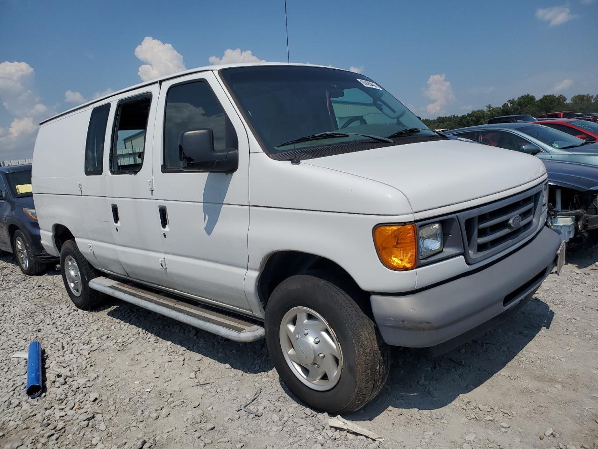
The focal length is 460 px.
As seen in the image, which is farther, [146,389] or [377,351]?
[146,389]

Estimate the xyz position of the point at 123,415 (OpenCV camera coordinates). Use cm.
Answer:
(-123, 134, 325)

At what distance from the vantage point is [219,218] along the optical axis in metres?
3.25

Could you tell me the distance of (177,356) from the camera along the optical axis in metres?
4.10

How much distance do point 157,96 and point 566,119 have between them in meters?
9.51

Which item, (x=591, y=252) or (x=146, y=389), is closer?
(x=146, y=389)

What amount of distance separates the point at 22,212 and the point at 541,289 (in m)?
7.51

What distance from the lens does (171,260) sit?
149 inches

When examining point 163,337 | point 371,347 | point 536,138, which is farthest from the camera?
point 536,138

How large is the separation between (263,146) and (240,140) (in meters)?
0.19

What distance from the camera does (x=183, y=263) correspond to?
144 inches

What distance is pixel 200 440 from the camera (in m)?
2.89

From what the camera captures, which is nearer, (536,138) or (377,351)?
(377,351)

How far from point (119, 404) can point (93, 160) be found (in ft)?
7.97

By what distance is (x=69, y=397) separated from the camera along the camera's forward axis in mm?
3537

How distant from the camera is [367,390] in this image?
268 cm

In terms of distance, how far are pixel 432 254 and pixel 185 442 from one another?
1.91 metres

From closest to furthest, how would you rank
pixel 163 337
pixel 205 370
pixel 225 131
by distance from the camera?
pixel 225 131, pixel 205 370, pixel 163 337

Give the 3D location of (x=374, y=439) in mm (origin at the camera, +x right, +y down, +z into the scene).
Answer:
(445, 1257, 2713)

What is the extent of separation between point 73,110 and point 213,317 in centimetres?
320

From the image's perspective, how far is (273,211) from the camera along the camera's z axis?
289 centimetres

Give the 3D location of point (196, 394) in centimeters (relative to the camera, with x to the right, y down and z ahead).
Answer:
(-76, 126, 343)

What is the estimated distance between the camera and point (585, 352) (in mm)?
3430
